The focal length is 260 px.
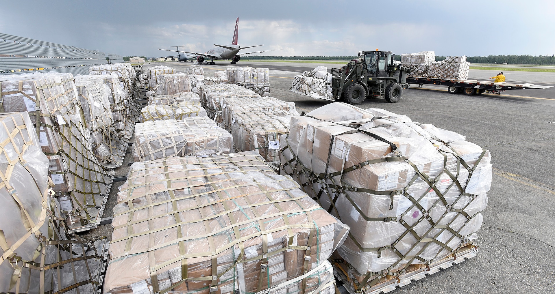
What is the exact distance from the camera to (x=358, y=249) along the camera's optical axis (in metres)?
2.76

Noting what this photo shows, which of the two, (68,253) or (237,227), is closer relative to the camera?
(237,227)

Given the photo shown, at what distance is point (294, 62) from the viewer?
7438 centimetres

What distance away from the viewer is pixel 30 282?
2.26m

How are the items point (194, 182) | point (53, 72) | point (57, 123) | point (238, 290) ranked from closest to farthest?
point (238, 290)
point (194, 182)
point (57, 123)
point (53, 72)

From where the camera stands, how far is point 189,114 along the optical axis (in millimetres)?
6145

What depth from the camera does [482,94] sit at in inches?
747

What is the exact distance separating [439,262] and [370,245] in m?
1.26

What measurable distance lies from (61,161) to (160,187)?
7.86 ft

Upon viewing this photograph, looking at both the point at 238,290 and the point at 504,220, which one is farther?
the point at 504,220

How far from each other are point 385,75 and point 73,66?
644 inches

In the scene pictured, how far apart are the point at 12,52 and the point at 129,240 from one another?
31.0 feet

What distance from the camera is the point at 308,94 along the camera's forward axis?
14891 mm

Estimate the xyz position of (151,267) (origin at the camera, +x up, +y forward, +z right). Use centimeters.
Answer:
(-82, 181, -86)

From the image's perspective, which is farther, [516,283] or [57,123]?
[57,123]

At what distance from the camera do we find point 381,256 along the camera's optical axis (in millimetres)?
2826

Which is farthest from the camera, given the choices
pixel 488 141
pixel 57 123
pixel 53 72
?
pixel 488 141

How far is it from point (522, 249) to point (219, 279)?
167 inches

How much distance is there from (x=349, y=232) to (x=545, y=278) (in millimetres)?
2614

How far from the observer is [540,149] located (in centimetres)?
755

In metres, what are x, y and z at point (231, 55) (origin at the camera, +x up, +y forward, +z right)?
(17.98, 51.94, -9.05)

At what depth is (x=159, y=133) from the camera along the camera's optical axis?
163 inches

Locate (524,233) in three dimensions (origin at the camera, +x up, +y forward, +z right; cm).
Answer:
(-132, 404, 377)
